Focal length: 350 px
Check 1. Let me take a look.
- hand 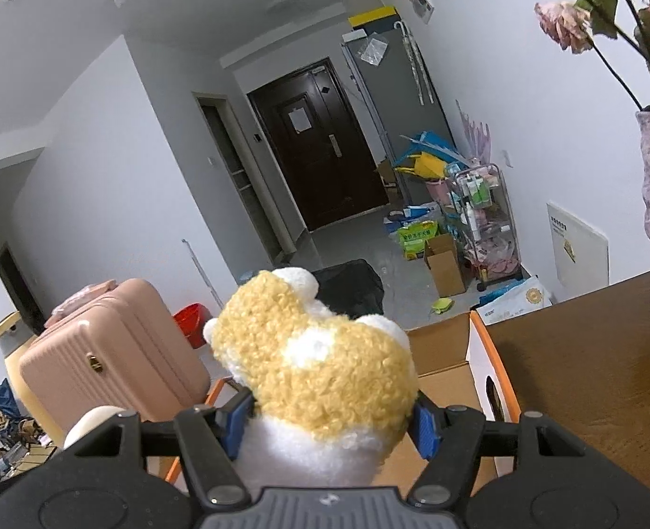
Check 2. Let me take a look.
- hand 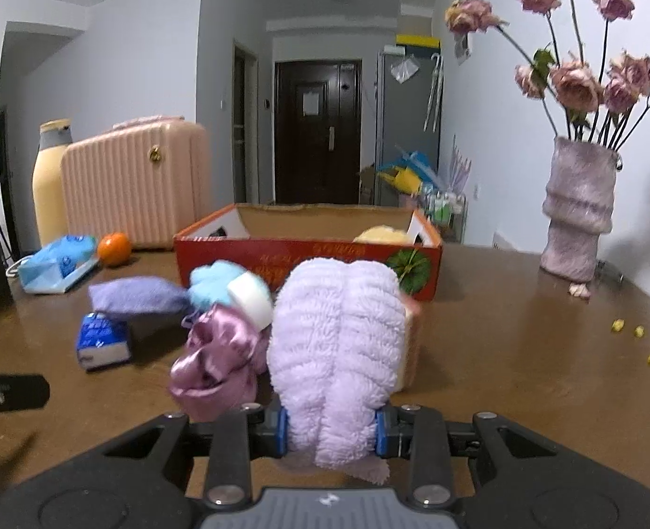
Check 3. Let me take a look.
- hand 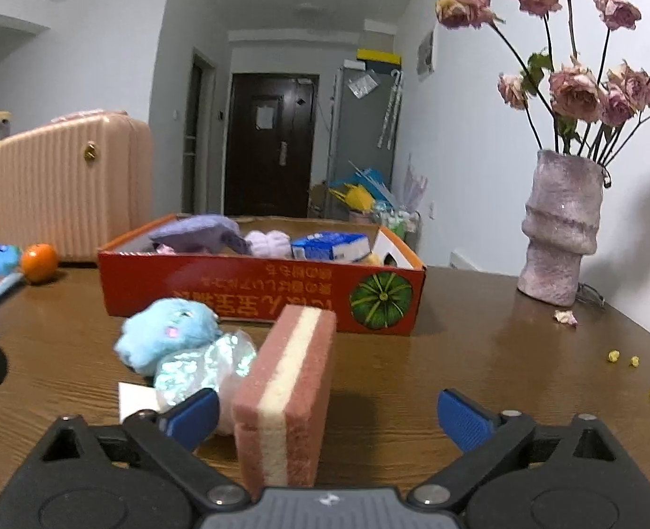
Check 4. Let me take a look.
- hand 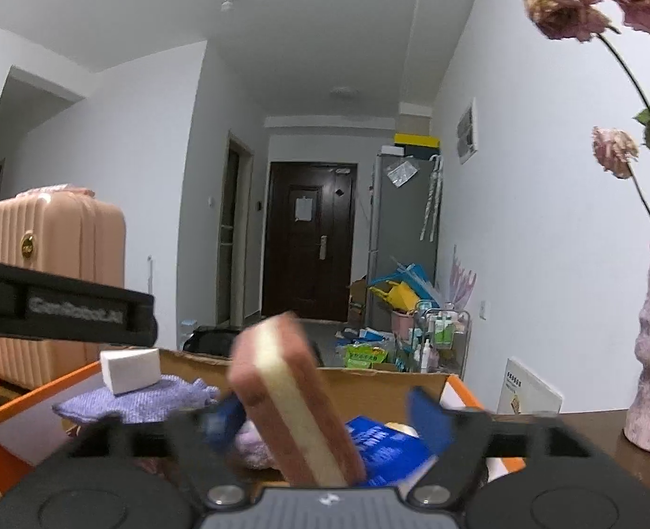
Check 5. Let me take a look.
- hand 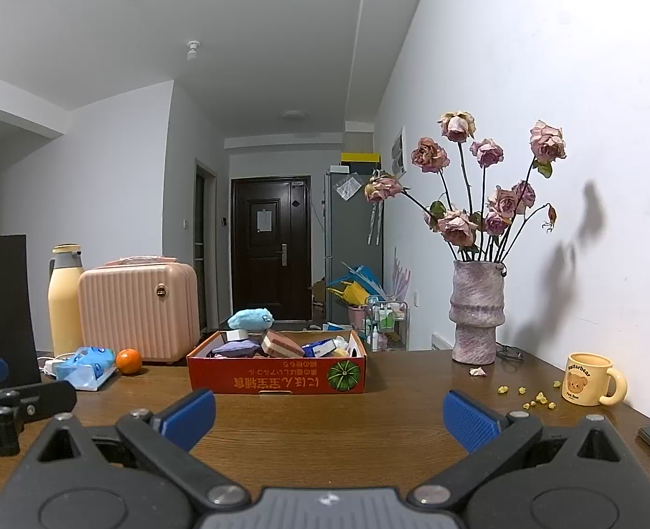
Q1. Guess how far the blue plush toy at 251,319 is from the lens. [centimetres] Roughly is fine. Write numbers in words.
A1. Sixty-six centimetres.

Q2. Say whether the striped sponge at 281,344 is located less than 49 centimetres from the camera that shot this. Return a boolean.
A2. False

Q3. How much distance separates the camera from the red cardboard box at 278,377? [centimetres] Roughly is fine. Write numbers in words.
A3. Sixty centimetres.

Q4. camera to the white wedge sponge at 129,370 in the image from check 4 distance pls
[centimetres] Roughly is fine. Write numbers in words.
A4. Eighteen centimetres.

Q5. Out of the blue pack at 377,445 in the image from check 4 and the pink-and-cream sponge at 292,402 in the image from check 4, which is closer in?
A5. The pink-and-cream sponge.

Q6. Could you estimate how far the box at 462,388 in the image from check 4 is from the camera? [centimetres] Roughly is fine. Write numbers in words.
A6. Twenty-seven centimetres.

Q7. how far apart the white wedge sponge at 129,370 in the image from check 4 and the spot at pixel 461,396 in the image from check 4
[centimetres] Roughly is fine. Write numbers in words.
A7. Twenty-six centimetres.

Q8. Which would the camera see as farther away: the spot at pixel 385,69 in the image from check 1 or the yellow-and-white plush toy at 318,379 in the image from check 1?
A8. The spot at pixel 385,69 in the image from check 1.

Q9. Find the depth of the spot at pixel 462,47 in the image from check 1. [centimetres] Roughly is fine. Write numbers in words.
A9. One hundred thirty-eight centimetres.

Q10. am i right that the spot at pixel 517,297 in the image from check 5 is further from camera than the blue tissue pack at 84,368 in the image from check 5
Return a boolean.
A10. True

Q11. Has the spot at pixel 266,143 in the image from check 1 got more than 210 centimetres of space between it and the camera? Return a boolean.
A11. True

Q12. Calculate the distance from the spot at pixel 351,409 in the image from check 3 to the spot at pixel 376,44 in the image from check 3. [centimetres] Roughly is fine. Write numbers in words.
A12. Three hundred ninety-three centimetres.

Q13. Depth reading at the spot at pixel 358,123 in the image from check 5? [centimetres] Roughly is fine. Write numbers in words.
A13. Four hundred one centimetres.

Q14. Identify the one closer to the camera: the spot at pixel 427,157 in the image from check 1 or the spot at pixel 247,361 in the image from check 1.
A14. The spot at pixel 247,361 in the image from check 1.

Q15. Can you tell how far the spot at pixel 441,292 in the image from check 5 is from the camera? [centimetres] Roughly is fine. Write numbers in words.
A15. One hundred sixty-nine centimetres.

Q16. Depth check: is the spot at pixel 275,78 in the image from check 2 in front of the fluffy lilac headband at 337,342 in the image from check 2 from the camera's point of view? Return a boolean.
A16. False

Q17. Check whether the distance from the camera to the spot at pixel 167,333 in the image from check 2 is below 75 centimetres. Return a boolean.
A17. True

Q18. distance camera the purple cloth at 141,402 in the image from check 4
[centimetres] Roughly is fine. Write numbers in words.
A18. Seventeen centimetres.

